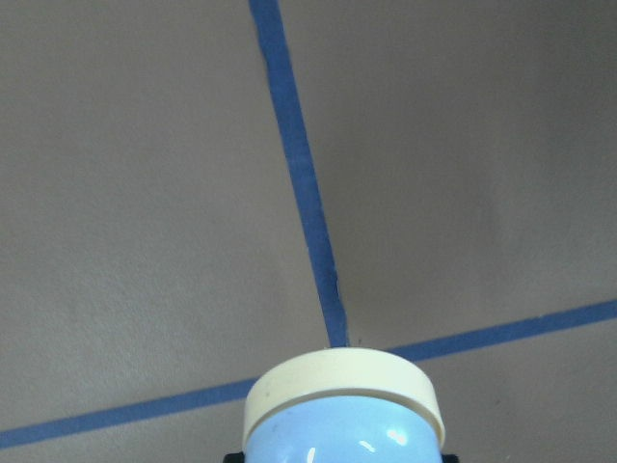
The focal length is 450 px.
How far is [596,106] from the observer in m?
0.184

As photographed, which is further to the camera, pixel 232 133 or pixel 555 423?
pixel 555 423

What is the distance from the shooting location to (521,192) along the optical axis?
7.63 inches

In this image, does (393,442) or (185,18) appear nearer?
(393,442)

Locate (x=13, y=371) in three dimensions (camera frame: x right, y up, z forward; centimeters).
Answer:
(-14.4, -6.7, 21.8)

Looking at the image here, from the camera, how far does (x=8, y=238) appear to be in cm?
19.5

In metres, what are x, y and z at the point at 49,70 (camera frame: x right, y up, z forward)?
(-0.099, 0.062, 0.170)

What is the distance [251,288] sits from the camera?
8.08 inches

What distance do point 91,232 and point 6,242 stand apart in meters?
0.038

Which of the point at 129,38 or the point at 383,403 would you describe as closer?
the point at 383,403

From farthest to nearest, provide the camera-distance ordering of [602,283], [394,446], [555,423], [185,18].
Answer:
[555,423] → [602,283] → [185,18] → [394,446]

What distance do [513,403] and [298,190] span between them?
0.156 metres

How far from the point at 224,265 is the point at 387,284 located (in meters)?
0.074

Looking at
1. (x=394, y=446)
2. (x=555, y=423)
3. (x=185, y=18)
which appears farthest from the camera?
(x=555, y=423)

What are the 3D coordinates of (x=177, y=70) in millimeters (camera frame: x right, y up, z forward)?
(-50, 62, 172)

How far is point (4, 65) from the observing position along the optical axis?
6.66 inches

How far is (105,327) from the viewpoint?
0.211 m

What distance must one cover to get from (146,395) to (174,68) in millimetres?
156

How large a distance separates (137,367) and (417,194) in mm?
156

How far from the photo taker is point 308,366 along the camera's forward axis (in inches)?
5.17

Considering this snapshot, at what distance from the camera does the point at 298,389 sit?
12.8cm

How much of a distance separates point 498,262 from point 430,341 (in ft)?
0.161

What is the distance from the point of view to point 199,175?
0.186 m
